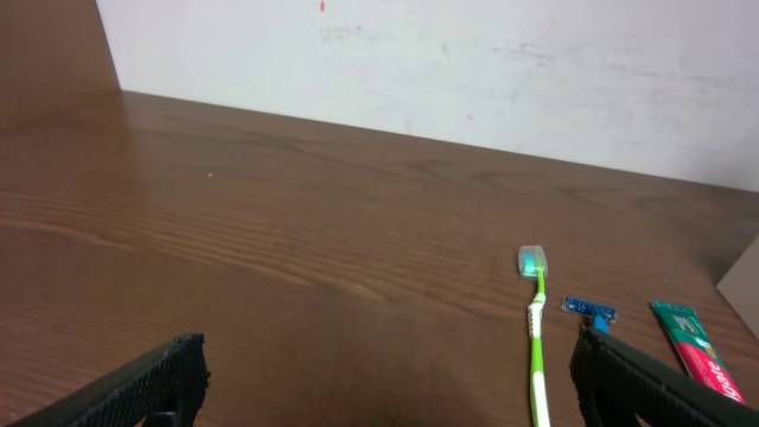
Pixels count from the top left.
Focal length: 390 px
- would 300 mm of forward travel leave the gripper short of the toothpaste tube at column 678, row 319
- no
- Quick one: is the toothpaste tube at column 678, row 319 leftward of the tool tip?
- no
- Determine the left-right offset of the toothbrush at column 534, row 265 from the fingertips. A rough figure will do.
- right 140 mm
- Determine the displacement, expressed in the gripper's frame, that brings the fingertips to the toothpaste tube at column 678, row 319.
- right 248 mm, down 147 mm, forward 178 mm
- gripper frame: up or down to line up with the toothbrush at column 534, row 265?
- down
